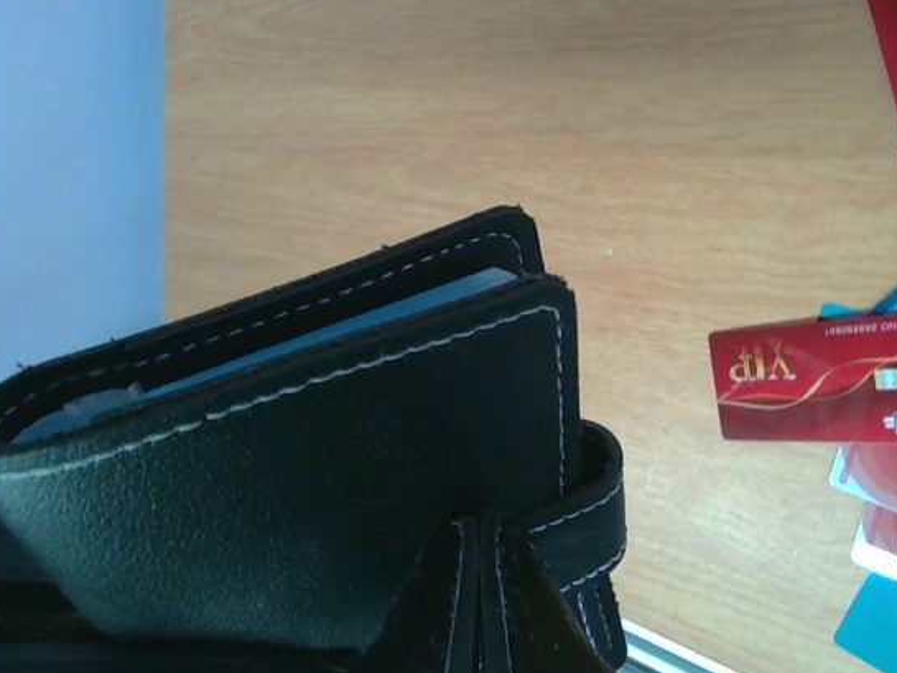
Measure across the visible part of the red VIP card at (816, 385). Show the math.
Physical span ≈ 5.2 cm
Endpoints: (812, 323), (821, 439)
Apparent span = √((821 − 812)² + (439 − 323)²) = 116 px
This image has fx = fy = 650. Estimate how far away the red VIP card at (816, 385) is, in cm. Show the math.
Depth = focal length × physical span / apparent span = 650 × 5.2 / 116 = 29.1 cm
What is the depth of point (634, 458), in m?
0.346
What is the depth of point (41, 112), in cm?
56.5
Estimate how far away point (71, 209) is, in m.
0.601
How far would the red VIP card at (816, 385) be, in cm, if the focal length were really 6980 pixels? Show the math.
Depth = focal length × physical span / apparent span = 6980 × 5.2 / 116 = 312.9 cm
